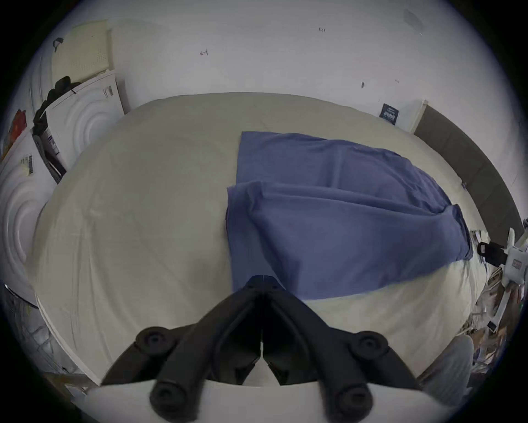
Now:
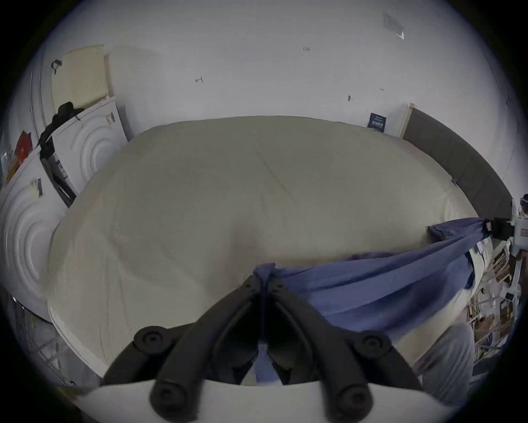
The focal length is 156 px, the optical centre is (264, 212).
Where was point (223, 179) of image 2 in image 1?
[217, 148]
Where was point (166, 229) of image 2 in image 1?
[143, 202]
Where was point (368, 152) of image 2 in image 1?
[381, 140]
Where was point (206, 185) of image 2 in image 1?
[196, 154]
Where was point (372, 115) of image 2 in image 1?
[385, 105]
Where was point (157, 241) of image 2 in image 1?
[132, 216]
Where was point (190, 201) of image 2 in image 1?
[176, 171]
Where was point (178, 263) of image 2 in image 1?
[151, 244]
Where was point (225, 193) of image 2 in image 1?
[218, 163]
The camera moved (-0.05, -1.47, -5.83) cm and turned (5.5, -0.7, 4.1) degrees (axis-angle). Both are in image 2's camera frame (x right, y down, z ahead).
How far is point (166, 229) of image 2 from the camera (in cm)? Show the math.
In image 1: (143, 202)
Lens distortion: too large to triangulate
Estimated depth ≈ 25.8 cm
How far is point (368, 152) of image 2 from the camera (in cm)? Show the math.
In image 1: (381, 140)
Lens distortion: too large to triangulate
Estimated depth ≈ 53.2 cm
